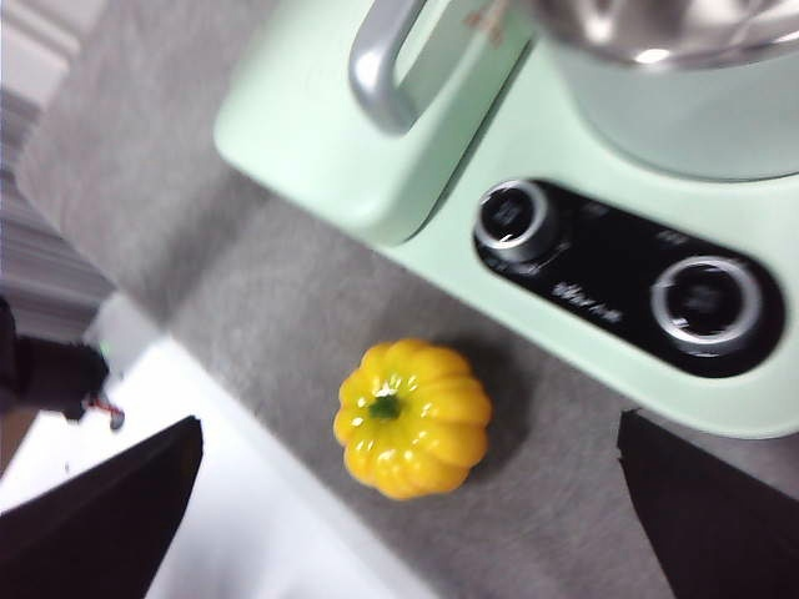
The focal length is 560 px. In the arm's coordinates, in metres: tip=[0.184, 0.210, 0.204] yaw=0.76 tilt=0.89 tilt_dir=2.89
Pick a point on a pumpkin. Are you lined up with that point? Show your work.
Pumpkin: pixel (412, 418)
Where the gripper would land if lowered straight down: (620, 474)
Offset right in the picture ~ -0.080 m
Offset up in the picture ~ 0.023 m
Picture right, in the arm's axes = (cos(yaw), sin(yaw)) = (cos(0.76), sin(0.76)) = (0.725, 0.689)
Picture up, in the arm's axes = (-sin(yaw), cos(yaw)) = (-0.689, 0.725)
Move = offset right * picture right + offset up * picture up = -0.080 * (0.725, 0.689) + 0.023 * (-0.689, 0.725) = (-0.074, -0.038) m
Goal = tip + move = (0.184, 0.210) + (-0.074, -0.038) = (0.110, 0.172) m
Distance to move = sqrt((-0.074)**2 + (-0.038)**2) = 0.083 m
Lined up (within 0.02 m)? 0.083 >= 0.02, so no
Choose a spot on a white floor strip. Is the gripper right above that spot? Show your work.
White floor strip: pixel (251, 501)
Where the gripper would land if lowered straight down: (620, 474)
Offset right in the picture ~ -0.235 m
Offset up in the picture ~ -0.013 m
Picture right, in the arm's axes = (cos(yaw), sin(yaw)) = (cos(0.76), sin(0.76)) = (0.725, 0.689)
Picture up, in the arm's axes = (-sin(yaw), cos(yaw)) = (-0.689, 0.725)
Move = offset right * picture right + offset up * picture up = -0.235 * (0.725, 0.689) + (-0.013) * (-0.689, 0.725) = (-0.161, -0.171) m
Goal = tip + move = (0.184, 0.210) + (-0.161, -0.171) = (0.023, 0.039) m
Distance to move = sqrt((-0.161)**2 + (-0.171)**2) = 0.235 m
Lined up (within 0.02 m)? 0.235 >= 0.02, so no
